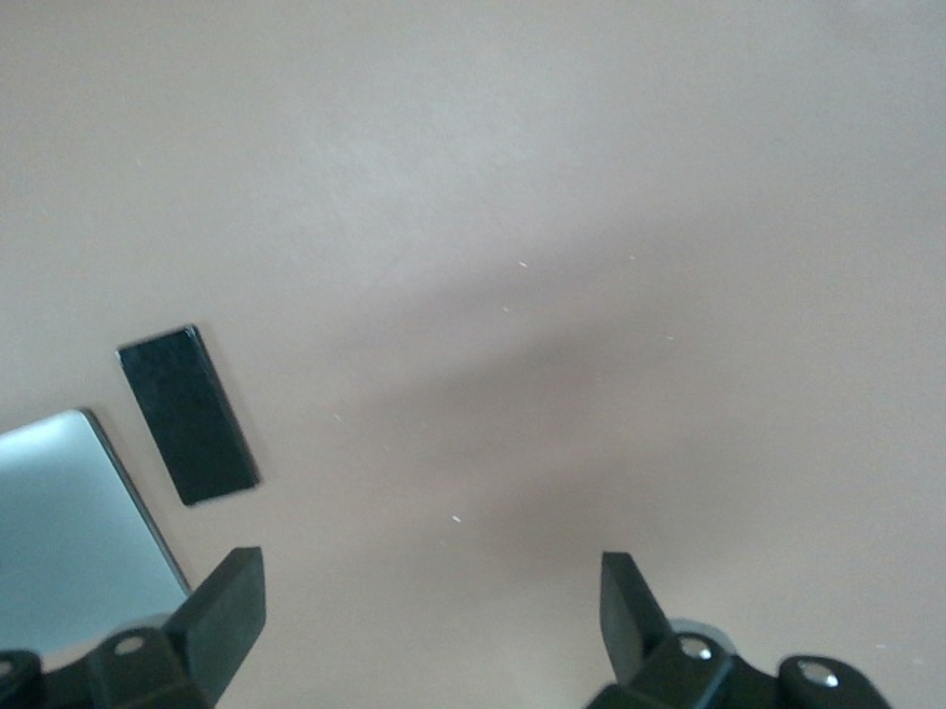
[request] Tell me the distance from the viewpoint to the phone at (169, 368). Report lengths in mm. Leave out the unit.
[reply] 500
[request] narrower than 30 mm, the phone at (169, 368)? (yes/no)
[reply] No
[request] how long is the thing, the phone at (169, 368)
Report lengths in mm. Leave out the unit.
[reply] 156
